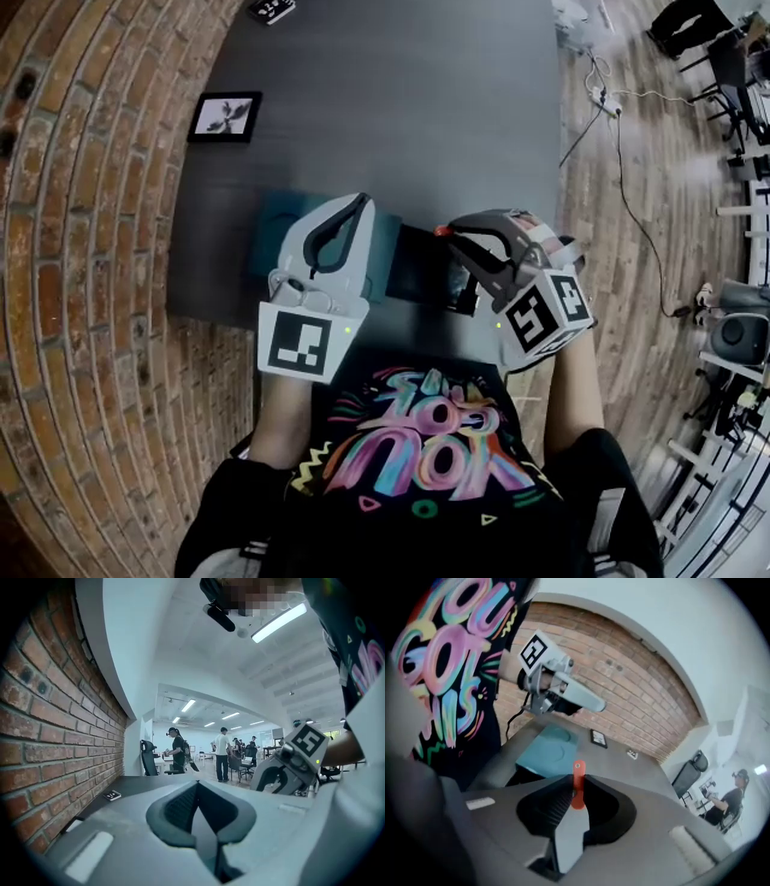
### Which one is farther, camera-wise: the utility knife at (576, 790) or the spot at pixel (655, 730)? Answer in a sentence.
It would be the spot at pixel (655, 730).

### If you measured from the camera, would the spot at pixel (514, 695) or the spot at pixel (567, 735) be closer? Tell me briefly.
Should be the spot at pixel (567, 735).

### If I'm looking through this camera, how far away is the spot at pixel (542, 652)? Tell me briefly.
Depth: 10.9 cm.

### how far away is the spot at pixel (652, 693) from the camera in this shot
Tell me briefly.
Close to 48.9 cm.

### Which is at less depth: the spot at pixel (544, 760) or the spot at pixel (613, 677)? Answer in a sentence.
The spot at pixel (544, 760) is closest.

